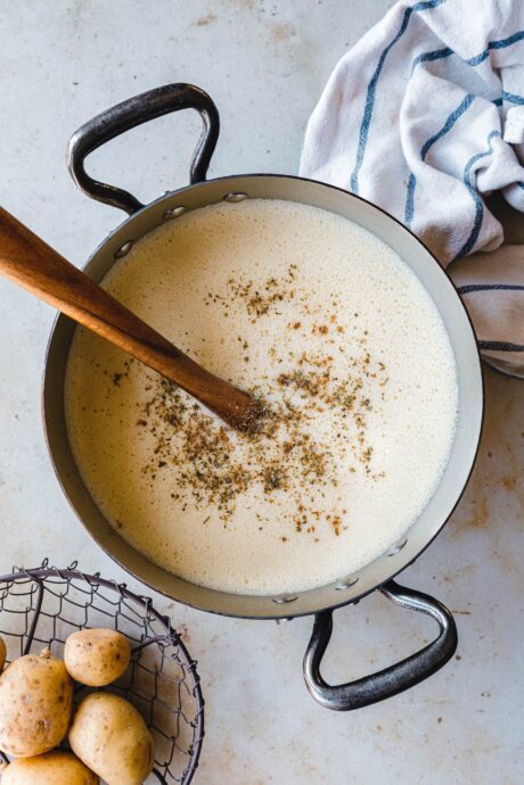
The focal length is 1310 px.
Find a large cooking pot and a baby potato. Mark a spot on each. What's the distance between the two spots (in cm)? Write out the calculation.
Large cooking pot: at (458, 453), depth ≈ 84.1 cm
Baby potato: at (97, 657), depth ≈ 84.5 cm
Difference across the image ≈ 26.8 cm
Depth difference = 84.5 − 84.1 = 0.4 cm
Straight-line distance = √(difference across the image² + depth difference²) = √(26.8² + 0.4²) = 26.8 cm
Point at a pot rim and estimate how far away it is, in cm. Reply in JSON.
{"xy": [253, 598], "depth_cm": 84.5}
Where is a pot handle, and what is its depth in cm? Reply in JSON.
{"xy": [132, 120], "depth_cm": 77.6}
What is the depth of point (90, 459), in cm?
85.5
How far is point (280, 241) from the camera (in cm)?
85.5
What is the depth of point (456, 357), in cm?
84.9
